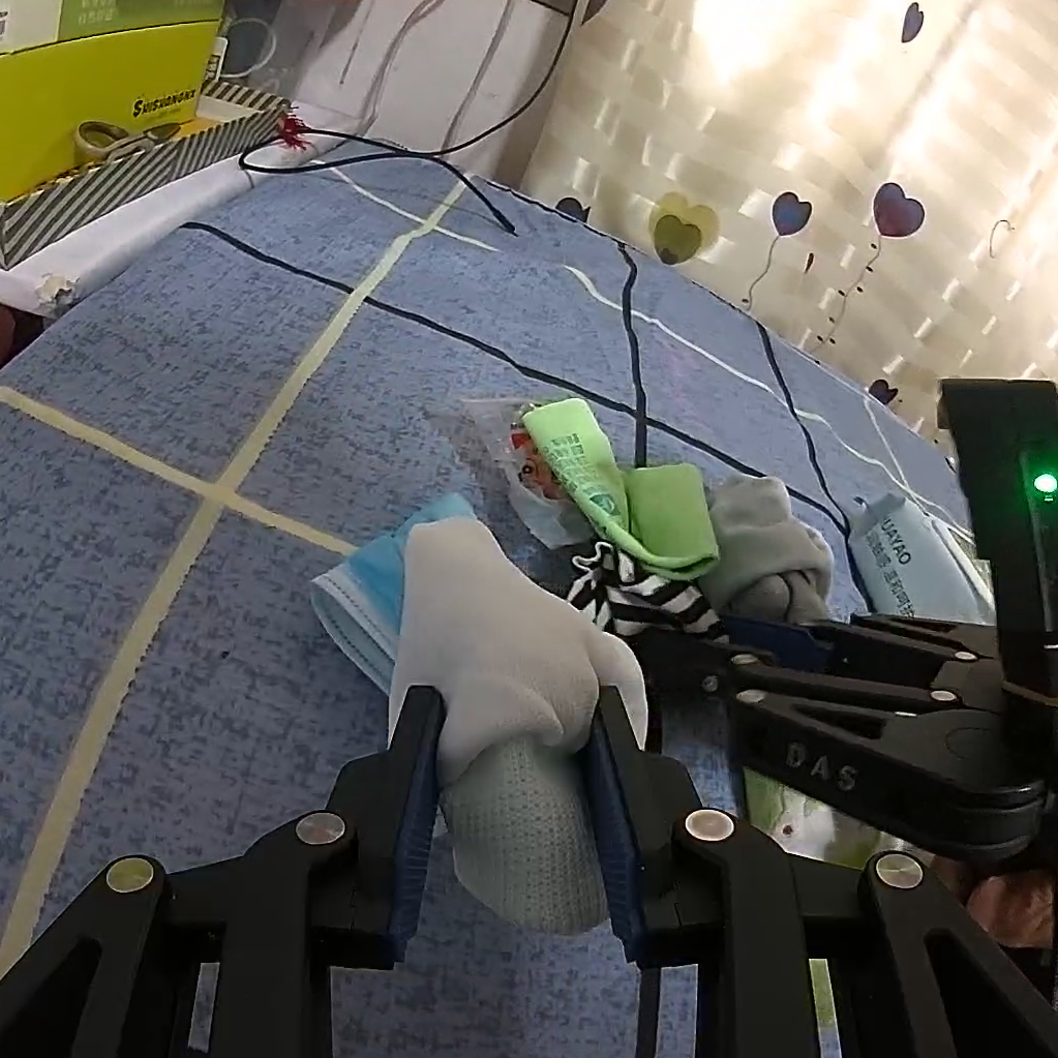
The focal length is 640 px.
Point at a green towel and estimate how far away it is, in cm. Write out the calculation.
Position in the image: (651, 510)
Opposite edges: (525, 413), (718, 551)
Apparent span = √((718 − 525)² + (551 − 413)²) = 237 px
Actual span ≈ 8.9 cm
Depth = focal length × actual span ÷ apparent span = 640 × 8.9 ÷ 237 = 24.0 cm
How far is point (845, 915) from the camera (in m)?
0.06
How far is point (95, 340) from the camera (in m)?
0.21
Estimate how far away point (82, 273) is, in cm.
24.4
